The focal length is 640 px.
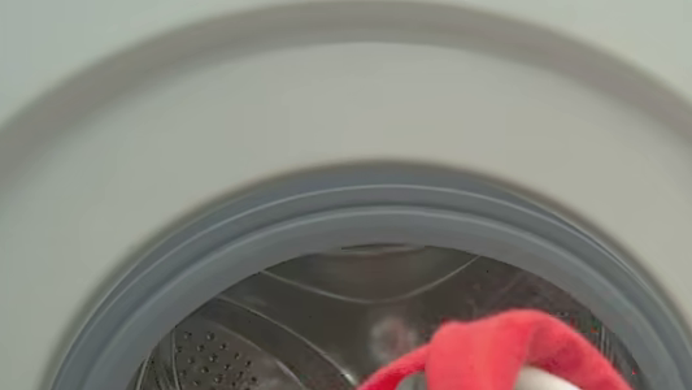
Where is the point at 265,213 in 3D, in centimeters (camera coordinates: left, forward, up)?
(3.1, 26.9, -0.9)

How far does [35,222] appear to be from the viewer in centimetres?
27.2

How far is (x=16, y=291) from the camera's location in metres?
0.28

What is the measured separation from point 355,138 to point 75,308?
13.3 cm

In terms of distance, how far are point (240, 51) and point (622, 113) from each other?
0.480ft

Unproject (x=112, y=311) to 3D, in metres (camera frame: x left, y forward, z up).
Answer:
(0.093, 0.274, -0.048)

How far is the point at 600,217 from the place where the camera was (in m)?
0.25

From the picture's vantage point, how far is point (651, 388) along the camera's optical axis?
0.26 m

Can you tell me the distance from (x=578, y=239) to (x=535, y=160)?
0.123 ft

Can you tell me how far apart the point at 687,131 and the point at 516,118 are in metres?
0.07

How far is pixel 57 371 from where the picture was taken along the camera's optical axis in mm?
281

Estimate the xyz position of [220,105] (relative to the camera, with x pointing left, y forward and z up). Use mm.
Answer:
(45, 258, 32)

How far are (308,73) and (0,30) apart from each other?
104 millimetres

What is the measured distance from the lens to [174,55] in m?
0.25

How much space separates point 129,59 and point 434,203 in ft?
0.40

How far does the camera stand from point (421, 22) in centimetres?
24.1

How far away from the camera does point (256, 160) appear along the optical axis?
0.858ft

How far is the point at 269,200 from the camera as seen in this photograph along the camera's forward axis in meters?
0.27
